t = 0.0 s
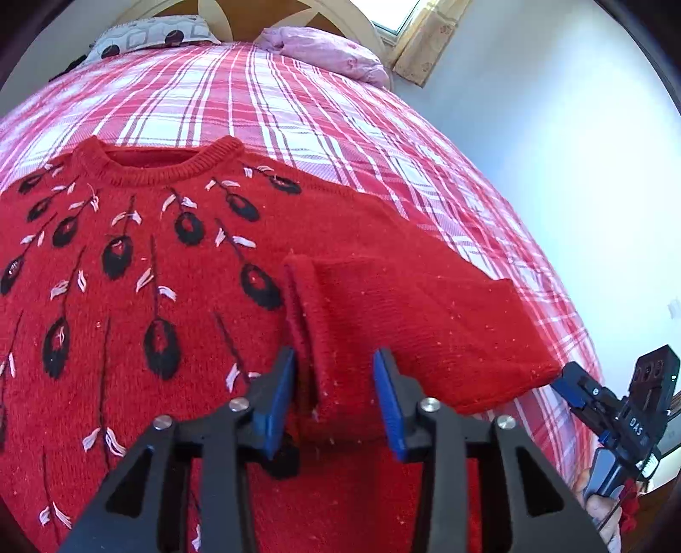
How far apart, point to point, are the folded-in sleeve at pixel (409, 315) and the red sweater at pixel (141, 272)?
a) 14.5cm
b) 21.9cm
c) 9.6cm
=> a) 14.5cm
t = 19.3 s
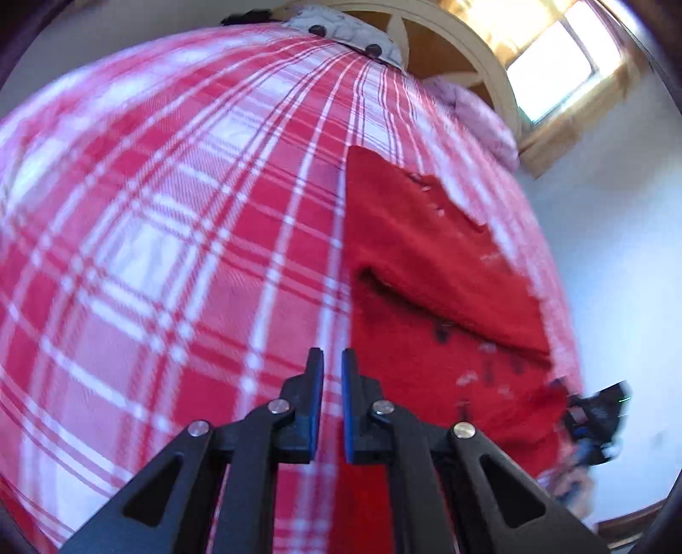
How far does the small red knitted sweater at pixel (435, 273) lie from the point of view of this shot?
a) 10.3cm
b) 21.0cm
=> b) 21.0cm
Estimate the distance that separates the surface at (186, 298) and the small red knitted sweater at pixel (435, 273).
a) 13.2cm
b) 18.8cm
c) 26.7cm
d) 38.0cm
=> b) 18.8cm
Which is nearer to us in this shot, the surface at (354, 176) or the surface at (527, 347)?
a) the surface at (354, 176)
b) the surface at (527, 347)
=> a) the surface at (354, 176)
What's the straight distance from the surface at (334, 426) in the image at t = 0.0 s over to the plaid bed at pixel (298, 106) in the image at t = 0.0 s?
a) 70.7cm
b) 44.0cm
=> b) 44.0cm
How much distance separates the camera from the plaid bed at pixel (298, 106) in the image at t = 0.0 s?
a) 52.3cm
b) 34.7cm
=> b) 34.7cm
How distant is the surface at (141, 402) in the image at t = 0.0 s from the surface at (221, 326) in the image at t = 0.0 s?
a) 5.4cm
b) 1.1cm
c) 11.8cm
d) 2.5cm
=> a) 5.4cm
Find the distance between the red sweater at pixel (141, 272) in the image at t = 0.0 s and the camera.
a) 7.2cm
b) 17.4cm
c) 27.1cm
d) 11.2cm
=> d) 11.2cm
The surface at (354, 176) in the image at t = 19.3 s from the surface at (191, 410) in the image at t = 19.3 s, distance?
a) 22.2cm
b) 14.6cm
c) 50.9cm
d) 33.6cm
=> a) 22.2cm
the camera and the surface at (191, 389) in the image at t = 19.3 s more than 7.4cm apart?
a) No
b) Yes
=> b) Yes
